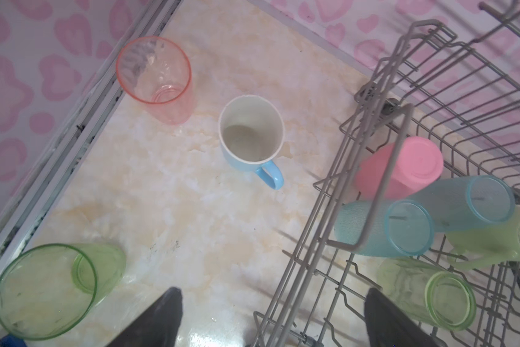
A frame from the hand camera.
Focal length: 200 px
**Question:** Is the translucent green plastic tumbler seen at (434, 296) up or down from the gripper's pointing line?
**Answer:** down

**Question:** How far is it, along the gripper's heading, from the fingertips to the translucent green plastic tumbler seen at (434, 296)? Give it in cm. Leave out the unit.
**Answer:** 10.2

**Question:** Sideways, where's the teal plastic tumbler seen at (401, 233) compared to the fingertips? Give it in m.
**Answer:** 0.144 to the right

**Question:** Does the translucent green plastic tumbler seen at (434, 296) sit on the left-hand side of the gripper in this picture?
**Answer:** no

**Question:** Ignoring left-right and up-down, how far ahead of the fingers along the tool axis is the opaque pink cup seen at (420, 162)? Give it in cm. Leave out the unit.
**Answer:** 17.1

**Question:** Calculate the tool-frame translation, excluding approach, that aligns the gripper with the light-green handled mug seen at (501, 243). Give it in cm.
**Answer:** 31.4 to the right, 10.4 down

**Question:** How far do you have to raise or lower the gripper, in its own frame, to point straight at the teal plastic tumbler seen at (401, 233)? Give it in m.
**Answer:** 0.057 down

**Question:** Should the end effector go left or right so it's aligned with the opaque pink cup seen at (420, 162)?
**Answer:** right

